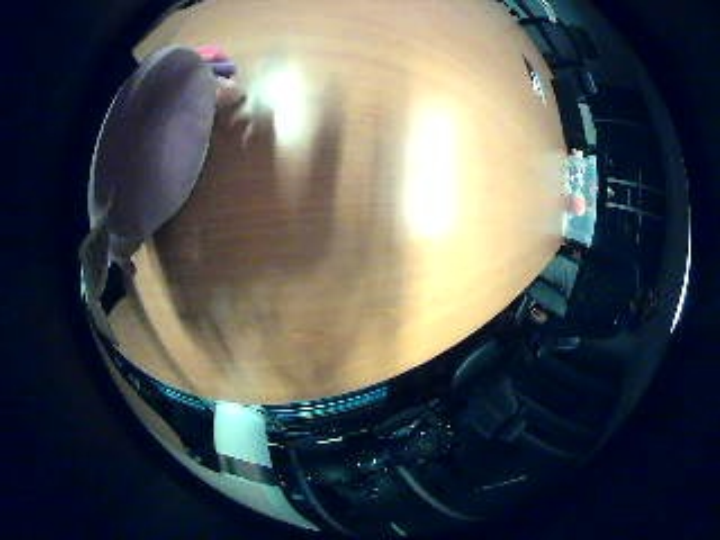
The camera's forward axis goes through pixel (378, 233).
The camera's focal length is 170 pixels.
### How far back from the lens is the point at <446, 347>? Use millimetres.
248 millimetres

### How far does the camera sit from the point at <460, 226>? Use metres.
0.195 metres

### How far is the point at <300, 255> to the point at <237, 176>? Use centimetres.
7.7 centimetres

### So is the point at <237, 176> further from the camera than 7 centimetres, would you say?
yes

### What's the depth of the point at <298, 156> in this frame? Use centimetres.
11.0 centimetres

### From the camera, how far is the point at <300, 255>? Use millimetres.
124 millimetres

